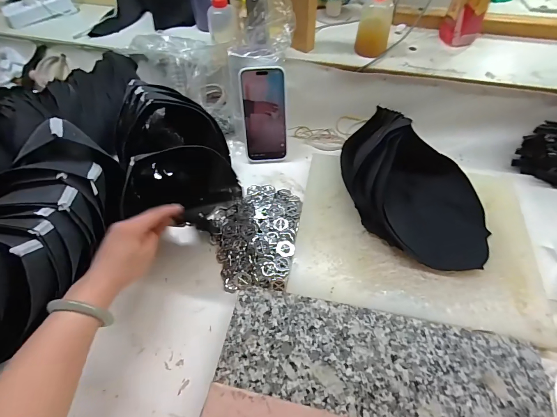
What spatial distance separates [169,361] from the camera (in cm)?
41.4

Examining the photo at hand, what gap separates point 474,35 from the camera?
0.662 metres

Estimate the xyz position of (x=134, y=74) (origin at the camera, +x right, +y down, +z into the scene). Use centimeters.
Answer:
(-33.7, -31.4, 74.2)

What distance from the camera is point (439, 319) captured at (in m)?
0.413

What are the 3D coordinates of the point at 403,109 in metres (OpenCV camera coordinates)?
(0.261, -0.206, 0.660)

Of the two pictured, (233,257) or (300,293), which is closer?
(300,293)

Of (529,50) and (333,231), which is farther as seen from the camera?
(529,50)

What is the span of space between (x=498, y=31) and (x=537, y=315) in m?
0.631

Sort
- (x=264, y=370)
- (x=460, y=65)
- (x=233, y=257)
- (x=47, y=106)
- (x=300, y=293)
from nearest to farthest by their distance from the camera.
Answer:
1. (x=264, y=370)
2. (x=300, y=293)
3. (x=233, y=257)
4. (x=47, y=106)
5. (x=460, y=65)

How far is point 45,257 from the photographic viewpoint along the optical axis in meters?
0.415

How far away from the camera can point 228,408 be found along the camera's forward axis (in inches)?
14.07

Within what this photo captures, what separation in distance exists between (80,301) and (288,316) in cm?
24.3

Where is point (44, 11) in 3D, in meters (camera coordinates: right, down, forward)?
(-0.600, -0.508, 0.817)

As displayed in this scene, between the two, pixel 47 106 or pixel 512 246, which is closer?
pixel 512 246

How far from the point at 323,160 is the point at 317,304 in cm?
26.8

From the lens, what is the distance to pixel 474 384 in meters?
0.369

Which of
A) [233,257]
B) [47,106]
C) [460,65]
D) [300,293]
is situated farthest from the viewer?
[460,65]

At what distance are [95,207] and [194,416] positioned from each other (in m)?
0.328

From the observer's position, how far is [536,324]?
1.334ft

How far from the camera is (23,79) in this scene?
0.788 meters

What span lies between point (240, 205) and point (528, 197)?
487mm

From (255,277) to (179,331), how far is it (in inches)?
4.96

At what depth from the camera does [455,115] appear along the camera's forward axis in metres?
0.630
